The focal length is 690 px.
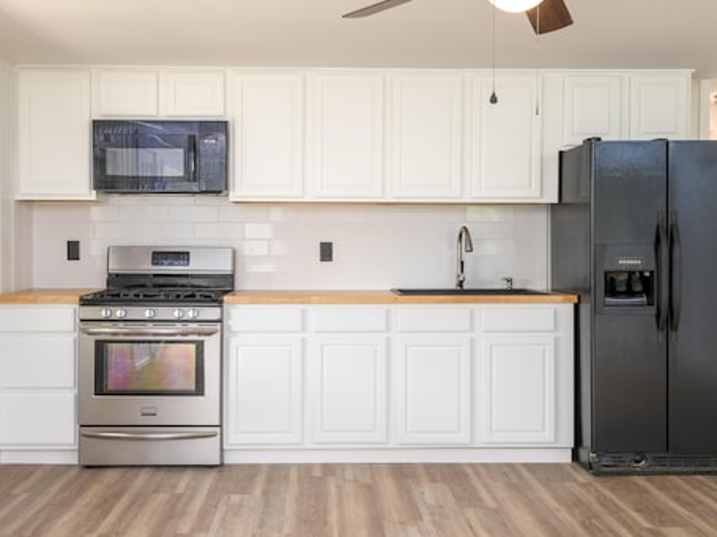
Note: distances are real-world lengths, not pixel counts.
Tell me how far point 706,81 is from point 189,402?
3.59 meters

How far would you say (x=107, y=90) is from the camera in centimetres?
388

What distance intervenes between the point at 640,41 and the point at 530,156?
2.77 feet

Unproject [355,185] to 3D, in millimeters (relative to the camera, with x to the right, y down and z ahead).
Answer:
(-20, -484, 3985)

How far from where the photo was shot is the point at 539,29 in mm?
2430

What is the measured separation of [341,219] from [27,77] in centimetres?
201

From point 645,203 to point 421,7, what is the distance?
5.14 ft

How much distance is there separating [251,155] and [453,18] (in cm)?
143

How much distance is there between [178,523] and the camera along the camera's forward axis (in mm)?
2911

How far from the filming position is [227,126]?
388 centimetres

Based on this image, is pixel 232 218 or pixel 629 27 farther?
pixel 232 218

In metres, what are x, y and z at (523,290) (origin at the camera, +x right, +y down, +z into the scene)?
(1.02, 0.13, 4.31)

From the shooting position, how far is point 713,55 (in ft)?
12.3

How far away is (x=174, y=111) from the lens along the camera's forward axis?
390 centimetres

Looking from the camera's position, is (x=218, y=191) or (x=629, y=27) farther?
(x=218, y=191)

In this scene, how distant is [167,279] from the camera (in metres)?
4.13

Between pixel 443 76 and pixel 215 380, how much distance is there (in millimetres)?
2149

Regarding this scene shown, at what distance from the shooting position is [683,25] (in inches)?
128

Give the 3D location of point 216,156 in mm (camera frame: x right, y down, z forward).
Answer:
(-803, -633, 3859)

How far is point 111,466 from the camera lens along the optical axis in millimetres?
3639

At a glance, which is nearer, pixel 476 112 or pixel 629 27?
pixel 629 27
